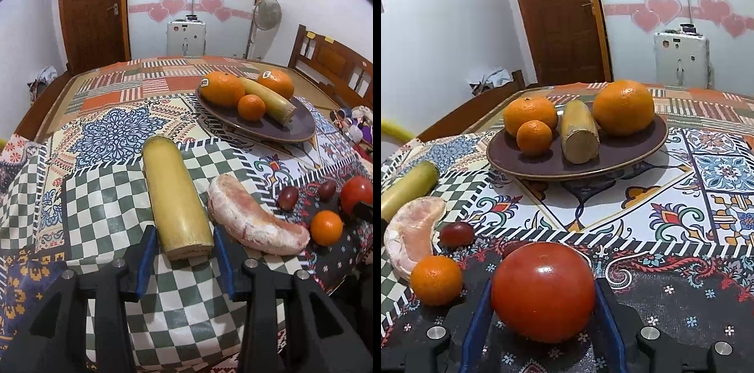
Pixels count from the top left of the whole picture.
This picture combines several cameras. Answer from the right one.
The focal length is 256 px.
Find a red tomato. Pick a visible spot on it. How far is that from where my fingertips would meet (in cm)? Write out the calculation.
Where the fingertips would meet: at (542, 293), depth ≈ 12.9 cm
Red tomato: at (543, 290), depth ≈ 9.7 cm
Forward = object depth - fingertip depth = 9.7 - 12.9 = -3.2 cm
Right of the fingertips ≈ 0.0 cm
Down from the fingertips ≈ -1.0 cm
Straight-line distance = sqrt(forward^2 + right^2 + down^2) = sqrt((-3.2)^2 + 0.0^2 + (-1.0)^2) = 3.4 cm
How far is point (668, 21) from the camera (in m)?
1.273
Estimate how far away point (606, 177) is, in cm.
22.2
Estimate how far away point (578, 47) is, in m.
2.169
